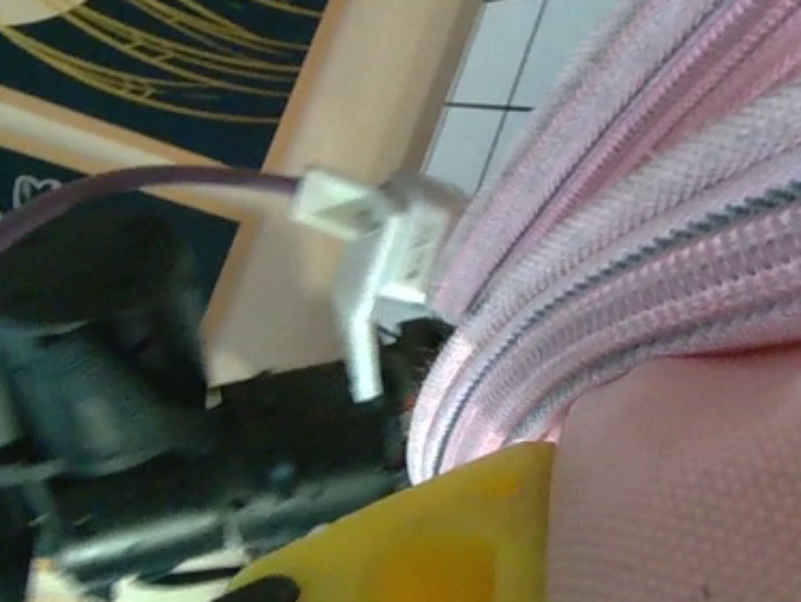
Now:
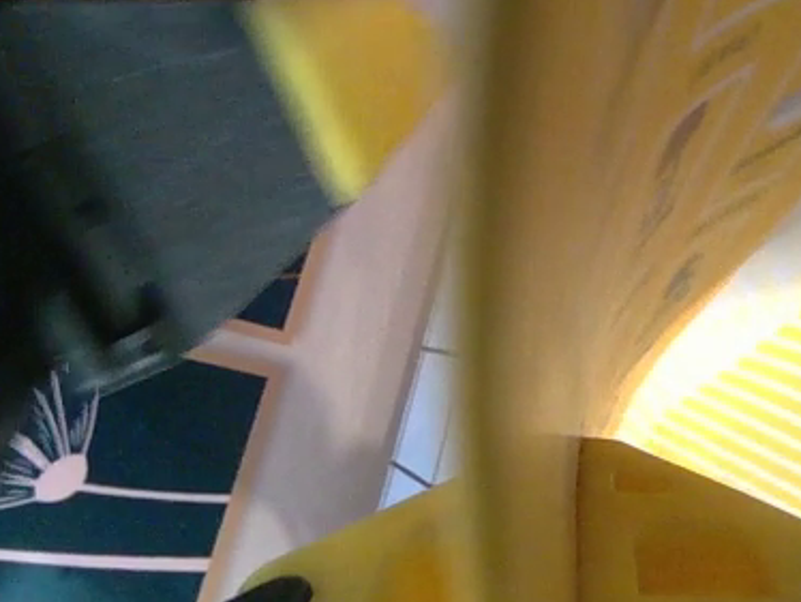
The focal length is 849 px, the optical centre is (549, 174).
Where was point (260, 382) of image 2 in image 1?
[233, 227]
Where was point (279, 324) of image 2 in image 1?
[256, 170]
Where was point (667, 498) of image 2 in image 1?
on the gripper
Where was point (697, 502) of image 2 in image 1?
on the gripper
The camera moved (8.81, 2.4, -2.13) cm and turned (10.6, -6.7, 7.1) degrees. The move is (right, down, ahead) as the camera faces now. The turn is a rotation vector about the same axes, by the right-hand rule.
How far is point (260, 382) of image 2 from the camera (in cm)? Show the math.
Match in image 1: (233, 227)
Lens distortion: small
Corrected for the turn = (233, 227) rotated by (-10.6, 6.7, -7.1) degrees = (352, 416)
Shift in x = 352 - 260 = 92 px
Pixels from centre = 352 - 549 = -197 px
Depth = (focal length * move right - pixels from centre * move ahead) / shift = (849 * 8.81 - (-197) * (-2.13)) / 92 = (7479.69 - 419.61) / 92 = 7060.08 / 92 = 76.7 cm
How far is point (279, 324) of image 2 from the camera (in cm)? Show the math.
Match in image 1: (256, 170)
Lens distortion: small
Corrected for the turn = (256, 170) rotated by (-10.6, 6.7, -7.1) degrees = (370, 356)
Shift in x = 370 - 279 = 91 px
Pixels from centre = 370 - 549 = -179 px
Depth = (focal length * move right - pixels from centre * move ahead) / shift = (849 * 8.81 - (-179) * (-2.13)) / 91 = (7479.69 - 381.27) / 91 = 7098.42 / 91 = 78.0 cm
